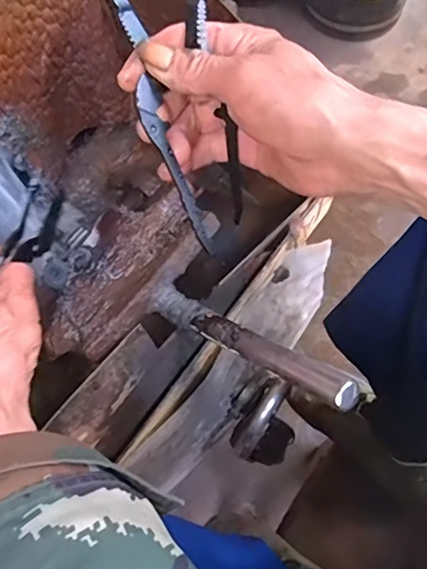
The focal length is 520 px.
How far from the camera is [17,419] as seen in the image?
288 millimetres

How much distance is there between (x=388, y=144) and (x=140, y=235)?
22.2cm

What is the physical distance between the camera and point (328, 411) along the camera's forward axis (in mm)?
682

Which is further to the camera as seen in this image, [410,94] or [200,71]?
[410,94]

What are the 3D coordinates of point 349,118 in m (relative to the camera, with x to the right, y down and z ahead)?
(0.067, -0.083, 0.255)

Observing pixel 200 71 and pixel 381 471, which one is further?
pixel 381 471

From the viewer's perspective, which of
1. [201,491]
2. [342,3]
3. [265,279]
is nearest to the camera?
[265,279]

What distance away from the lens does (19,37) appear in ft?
1.57

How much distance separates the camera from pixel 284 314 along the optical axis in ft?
1.97

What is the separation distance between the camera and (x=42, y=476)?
239 mm

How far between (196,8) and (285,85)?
0.07 meters

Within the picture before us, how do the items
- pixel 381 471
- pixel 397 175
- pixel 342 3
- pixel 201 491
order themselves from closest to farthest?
1. pixel 397 175
2. pixel 381 471
3. pixel 201 491
4. pixel 342 3

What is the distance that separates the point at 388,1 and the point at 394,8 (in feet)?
0.26

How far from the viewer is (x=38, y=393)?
51.9 centimetres

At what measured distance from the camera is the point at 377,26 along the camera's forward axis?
1623mm

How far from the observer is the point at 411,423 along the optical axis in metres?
0.59

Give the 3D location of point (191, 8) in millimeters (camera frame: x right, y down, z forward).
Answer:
(-12, -152, 283)

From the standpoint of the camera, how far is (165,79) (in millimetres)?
288

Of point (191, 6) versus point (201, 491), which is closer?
point (191, 6)

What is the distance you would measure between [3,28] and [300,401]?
58.7cm

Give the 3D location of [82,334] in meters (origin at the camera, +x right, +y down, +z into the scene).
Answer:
(-0.099, 0.038, 0.394)

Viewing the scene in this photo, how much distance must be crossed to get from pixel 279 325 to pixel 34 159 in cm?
32.9

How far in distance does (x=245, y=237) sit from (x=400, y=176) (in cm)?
30.9
